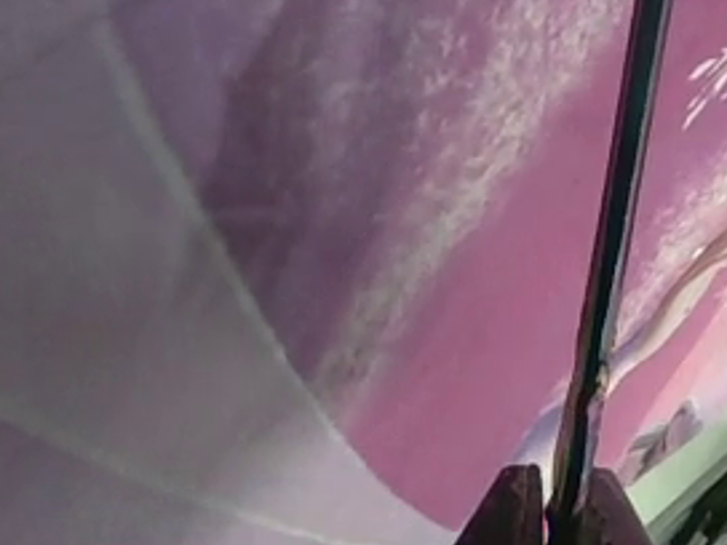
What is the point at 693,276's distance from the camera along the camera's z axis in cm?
23.7

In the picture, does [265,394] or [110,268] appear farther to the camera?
[265,394]

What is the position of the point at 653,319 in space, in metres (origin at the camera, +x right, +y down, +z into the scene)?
(0.067, 0.011, 0.236)

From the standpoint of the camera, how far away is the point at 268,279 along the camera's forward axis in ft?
0.368

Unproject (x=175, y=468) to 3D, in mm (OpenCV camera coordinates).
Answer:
(-21, 22, 121)

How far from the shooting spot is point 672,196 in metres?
0.192

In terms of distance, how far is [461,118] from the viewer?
4.72 inches

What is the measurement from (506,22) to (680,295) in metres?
0.142

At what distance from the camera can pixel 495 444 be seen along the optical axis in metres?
0.209

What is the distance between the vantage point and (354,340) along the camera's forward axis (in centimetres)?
13.5

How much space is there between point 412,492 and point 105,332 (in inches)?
3.99

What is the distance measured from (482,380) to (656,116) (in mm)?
53

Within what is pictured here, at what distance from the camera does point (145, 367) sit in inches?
4.18

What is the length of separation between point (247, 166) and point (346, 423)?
0.059 meters

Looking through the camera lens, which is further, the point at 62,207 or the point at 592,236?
the point at 592,236

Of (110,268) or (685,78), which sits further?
(685,78)

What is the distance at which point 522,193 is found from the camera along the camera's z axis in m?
0.144

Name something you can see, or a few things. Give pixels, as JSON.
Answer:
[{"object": "thin dark utensil", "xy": [632, 121]}]
